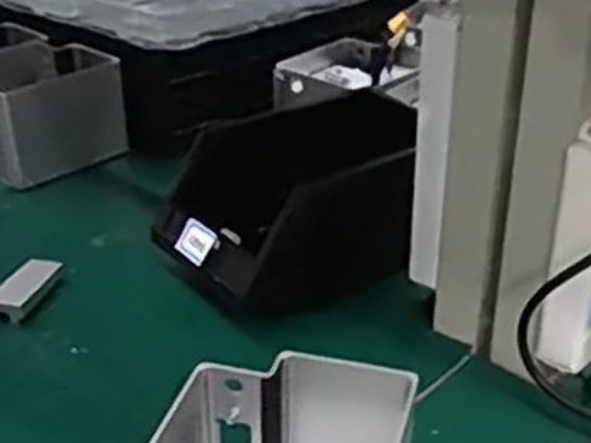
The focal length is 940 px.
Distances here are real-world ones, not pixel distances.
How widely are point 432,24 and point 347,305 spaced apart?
0.255 m

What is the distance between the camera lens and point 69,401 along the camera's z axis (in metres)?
0.686

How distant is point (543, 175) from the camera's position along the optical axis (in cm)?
63.2

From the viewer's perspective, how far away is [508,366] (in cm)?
69.7

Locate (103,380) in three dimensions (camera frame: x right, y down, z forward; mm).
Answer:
(-144, 120, 702)

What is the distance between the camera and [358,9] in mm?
1190

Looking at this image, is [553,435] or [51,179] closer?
[553,435]

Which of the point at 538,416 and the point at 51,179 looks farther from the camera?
the point at 51,179

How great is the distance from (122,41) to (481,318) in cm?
53.1

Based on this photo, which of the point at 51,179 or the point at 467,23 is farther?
the point at 51,179

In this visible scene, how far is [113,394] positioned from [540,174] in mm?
342

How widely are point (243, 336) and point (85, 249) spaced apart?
21.0 cm

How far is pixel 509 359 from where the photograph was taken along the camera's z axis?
70.2 cm

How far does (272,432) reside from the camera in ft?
1.867

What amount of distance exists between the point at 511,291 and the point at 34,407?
0.360 m

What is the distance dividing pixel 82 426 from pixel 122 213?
0.303m

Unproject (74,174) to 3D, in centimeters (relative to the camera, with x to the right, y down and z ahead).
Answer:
(-24.0, -5.0, 103.6)

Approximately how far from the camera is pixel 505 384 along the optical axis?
0.694 metres

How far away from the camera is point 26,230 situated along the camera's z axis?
915 millimetres

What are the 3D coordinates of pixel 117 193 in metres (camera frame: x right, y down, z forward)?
(-0.181, -0.027, 0.971)

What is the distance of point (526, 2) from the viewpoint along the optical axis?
602 mm
